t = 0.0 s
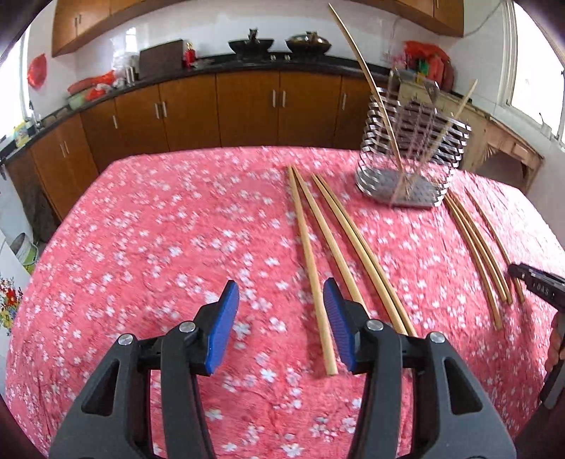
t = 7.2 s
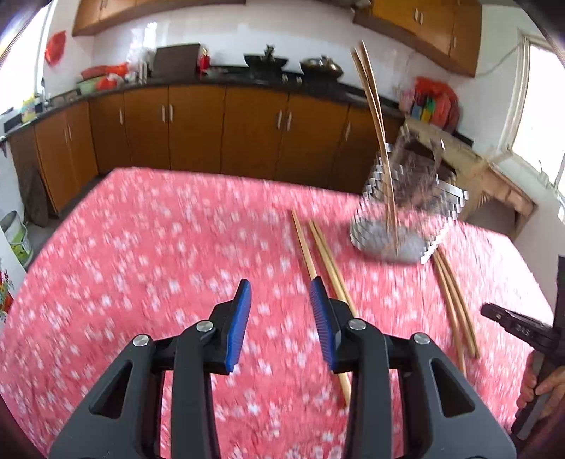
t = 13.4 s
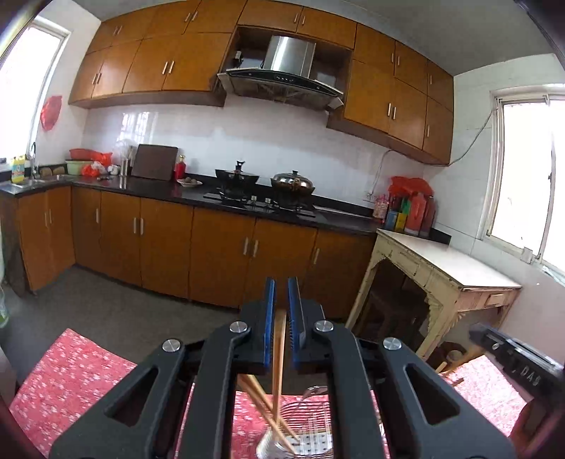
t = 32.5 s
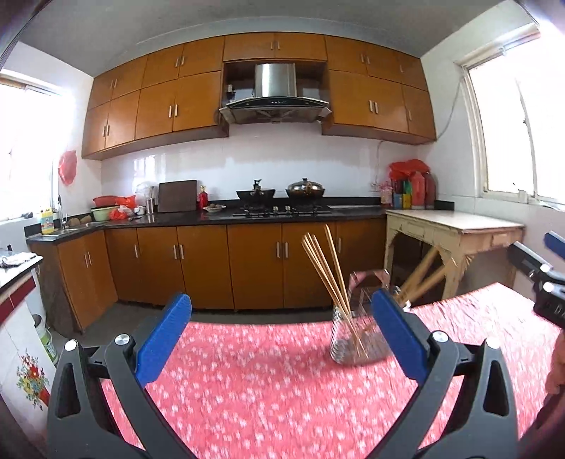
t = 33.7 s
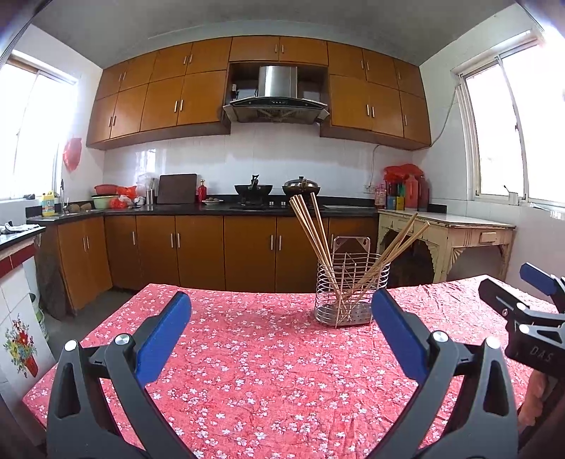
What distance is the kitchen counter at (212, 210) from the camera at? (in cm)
It's about 148.0 cm away.
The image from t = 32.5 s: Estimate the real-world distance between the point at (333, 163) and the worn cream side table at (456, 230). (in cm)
roughly 139.9 cm
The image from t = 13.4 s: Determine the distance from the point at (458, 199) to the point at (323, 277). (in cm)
130.8 cm
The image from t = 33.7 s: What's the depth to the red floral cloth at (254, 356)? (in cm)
Somewhere near 30.0 cm.
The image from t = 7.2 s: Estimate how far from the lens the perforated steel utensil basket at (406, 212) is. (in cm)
That's 23.9 cm.
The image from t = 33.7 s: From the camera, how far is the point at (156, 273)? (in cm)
I'd say 151.4 cm.
